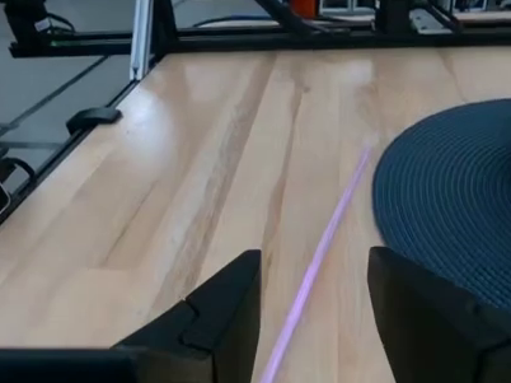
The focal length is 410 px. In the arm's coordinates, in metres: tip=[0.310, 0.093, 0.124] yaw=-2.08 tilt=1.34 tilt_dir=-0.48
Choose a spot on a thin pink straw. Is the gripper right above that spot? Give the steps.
Thin pink straw: pixel (295, 311)
Going straight down, the gripper lands: below the picture
Error right in the picture ≈ -0.009 m
Error up in the picture ≈ 0.090 m
Picture right, in the arm's axes = (cos(yaw), sin(yaw)) = (cos(-2.08), sin(-2.08)) = (-0.487, -0.873)
Picture up, in the arm's axes = (-sin(yaw), cos(yaw)) = (0.873, -0.487)
Move = error right × picture right + error up × picture up = -0.009 × (-0.487, -0.873) + 0.090 × (0.873, -0.487) = (0.083, -0.036) m
Target = tip + move = (0.310, 0.093) + (0.083, -0.036) = (0.393, 0.057) m
Length of the move = √(0.083² + (-0.036)²) = 0.090 m
Lined up (within 0.02 m)? 0.090 ≥ 0.02, so no
